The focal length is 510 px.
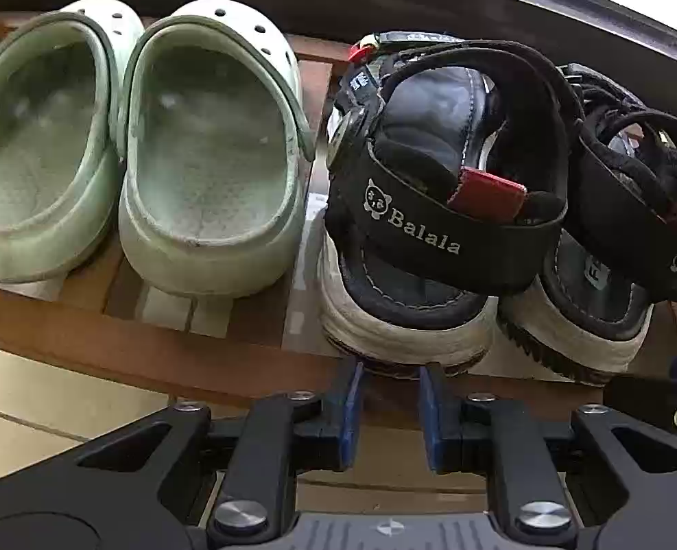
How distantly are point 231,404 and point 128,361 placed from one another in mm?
38

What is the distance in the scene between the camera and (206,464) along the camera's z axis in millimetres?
89

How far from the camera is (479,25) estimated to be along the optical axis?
29.3 cm

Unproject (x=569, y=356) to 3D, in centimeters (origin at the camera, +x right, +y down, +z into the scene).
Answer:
(8.5, 3.1, 17.6)

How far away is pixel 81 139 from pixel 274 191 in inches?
3.39

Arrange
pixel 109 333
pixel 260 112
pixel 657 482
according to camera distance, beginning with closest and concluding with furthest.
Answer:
pixel 657 482
pixel 109 333
pixel 260 112

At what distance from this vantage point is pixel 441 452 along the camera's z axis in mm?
93

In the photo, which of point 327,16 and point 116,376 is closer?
point 116,376

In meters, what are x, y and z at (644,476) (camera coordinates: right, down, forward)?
(0.045, 0.031, 0.063)

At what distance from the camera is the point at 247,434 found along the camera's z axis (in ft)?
0.28

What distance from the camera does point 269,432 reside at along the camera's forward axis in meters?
0.09

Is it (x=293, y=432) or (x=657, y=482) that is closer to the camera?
(x=657, y=482)

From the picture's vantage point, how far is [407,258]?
0.14 metres

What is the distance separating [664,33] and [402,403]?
0.33 m

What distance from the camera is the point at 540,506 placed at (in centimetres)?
6.1

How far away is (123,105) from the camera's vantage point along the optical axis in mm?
173

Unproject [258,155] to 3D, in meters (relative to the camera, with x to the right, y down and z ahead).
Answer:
(-0.031, -0.045, 0.191)

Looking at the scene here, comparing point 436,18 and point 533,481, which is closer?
point 533,481

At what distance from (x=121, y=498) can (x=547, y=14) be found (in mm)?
336

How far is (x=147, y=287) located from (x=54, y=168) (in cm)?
6.2

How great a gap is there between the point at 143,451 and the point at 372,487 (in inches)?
5.50

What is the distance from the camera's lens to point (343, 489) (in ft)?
0.65

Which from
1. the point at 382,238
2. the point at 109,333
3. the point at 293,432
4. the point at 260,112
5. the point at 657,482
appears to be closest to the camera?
the point at 657,482
